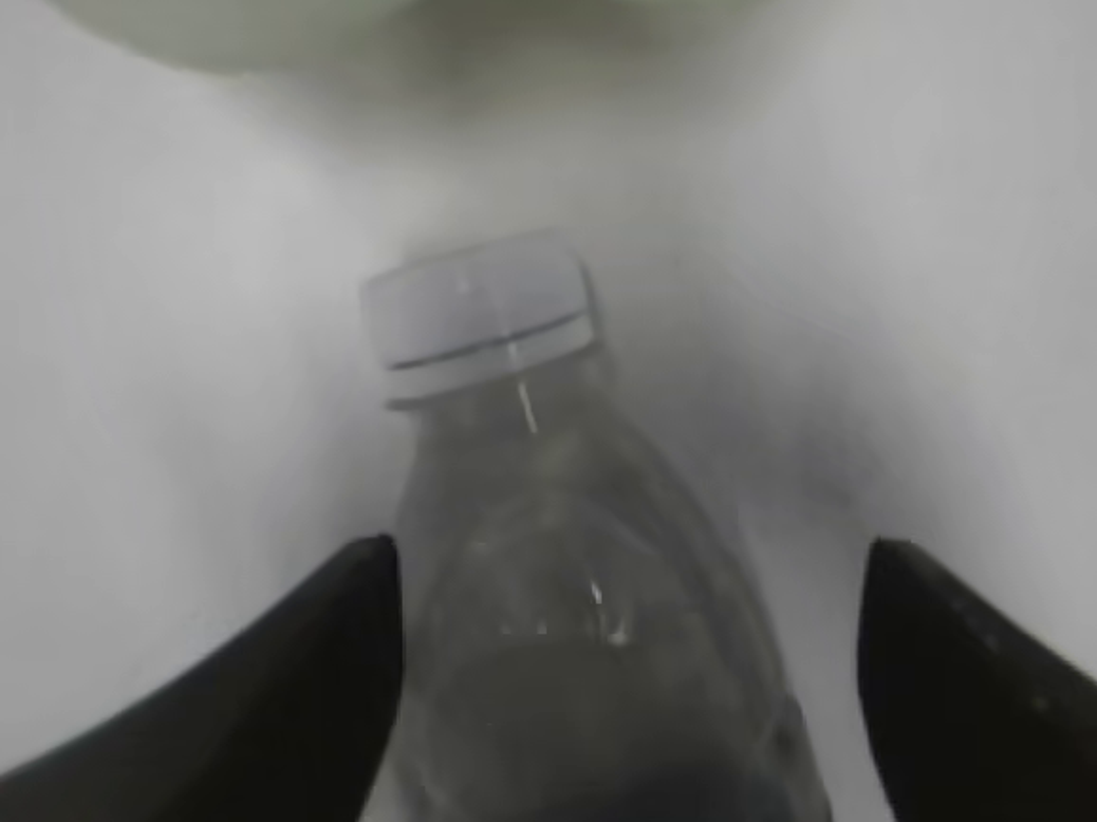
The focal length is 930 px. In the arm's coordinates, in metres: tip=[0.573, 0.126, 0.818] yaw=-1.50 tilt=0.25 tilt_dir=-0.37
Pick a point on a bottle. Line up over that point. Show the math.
Bottle: at (568, 693)
Spot straight below the gripper: (598, 533)
Gap right in the picture ≈ -0.005 m
Gap up in the picture ≈ -0.027 m
Picture right, in the arm's axes = (cos(yaw), sin(yaw)) = (cos(-1.50), sin(-1.50)) = (0.071, -0.997)
Picture up, in the arm's axes = (-sin(yaw), cos(yaw)) = (0.997, 0.071)
Move = gap right × picture right + gap up × picture up = -0.005 × (0.071, -0.997) + (-0.027) × (0.997, 0.071) = (-0.027, 0.003) m
Goal = tip + move = (0.573, 0.126) + (-0.027, 0.003) = (0.546, 0.129) m
Distance to move = √((-0.027)² + 0.003²) = 0.027 m
Lined up to begin with (within 0.02 m)? 0.027 ≥ 0.02, so no
